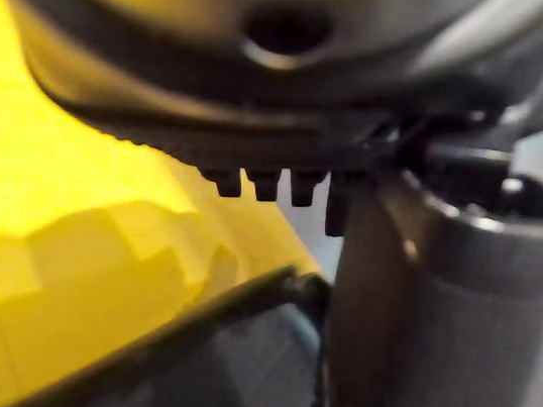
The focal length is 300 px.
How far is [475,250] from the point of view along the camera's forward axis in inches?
1.57

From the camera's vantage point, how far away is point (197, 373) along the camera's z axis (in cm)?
13.7

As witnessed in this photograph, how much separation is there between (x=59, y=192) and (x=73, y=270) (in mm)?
43

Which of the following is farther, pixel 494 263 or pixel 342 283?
pixel 342 283

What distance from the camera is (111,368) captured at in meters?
0.12

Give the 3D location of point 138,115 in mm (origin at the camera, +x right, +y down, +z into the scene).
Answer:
(-22, -15, 52)

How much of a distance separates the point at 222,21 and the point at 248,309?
6.39 inches

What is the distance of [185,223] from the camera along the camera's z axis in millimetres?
211

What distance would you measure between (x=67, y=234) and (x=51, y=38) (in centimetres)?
11.9

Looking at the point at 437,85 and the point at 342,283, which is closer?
the point at 437,85

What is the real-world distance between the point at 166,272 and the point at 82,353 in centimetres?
6.2

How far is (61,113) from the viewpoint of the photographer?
0.18m

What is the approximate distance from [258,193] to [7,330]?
0.10m

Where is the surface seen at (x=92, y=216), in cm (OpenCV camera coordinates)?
(-9.1, 0.7, 15.7)

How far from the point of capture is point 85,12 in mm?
43

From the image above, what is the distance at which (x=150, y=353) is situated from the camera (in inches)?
5.10

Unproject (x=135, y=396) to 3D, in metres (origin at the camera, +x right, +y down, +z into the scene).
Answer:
(-0.052, 0.074, 0.113)

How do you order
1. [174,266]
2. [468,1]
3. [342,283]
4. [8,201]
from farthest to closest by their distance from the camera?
1. [174,266]
2. [8,201]
3. [342,283]
4. [468,1]

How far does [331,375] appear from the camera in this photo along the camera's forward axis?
0.07 meters

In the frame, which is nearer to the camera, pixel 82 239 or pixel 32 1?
pixel 32 1

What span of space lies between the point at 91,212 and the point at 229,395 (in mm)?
114

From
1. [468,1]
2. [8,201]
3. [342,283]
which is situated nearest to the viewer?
[468,1]

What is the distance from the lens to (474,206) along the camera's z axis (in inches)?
1.83
